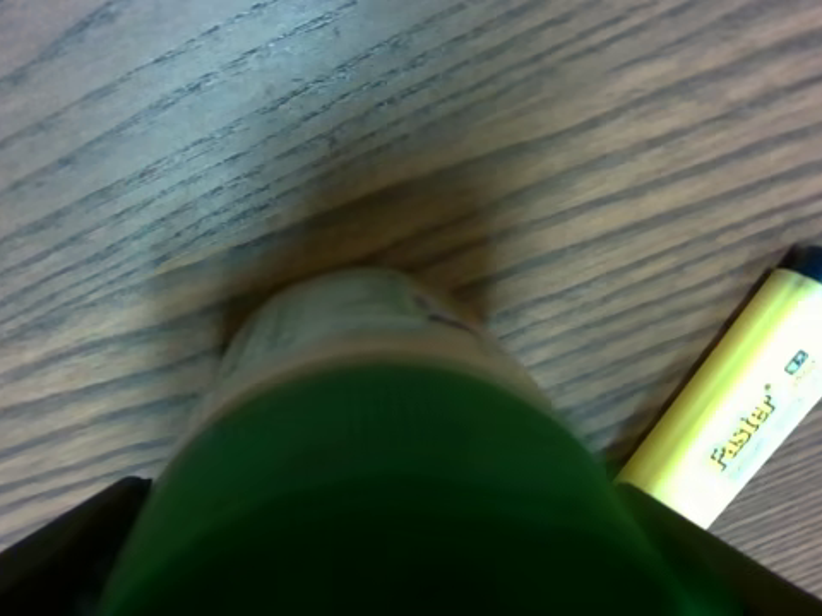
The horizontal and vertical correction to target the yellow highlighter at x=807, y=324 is 0.095 m to the right and 0.016 m up.
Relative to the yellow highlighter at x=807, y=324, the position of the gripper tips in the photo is lower.
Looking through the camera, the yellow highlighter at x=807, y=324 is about 0.123 m away.
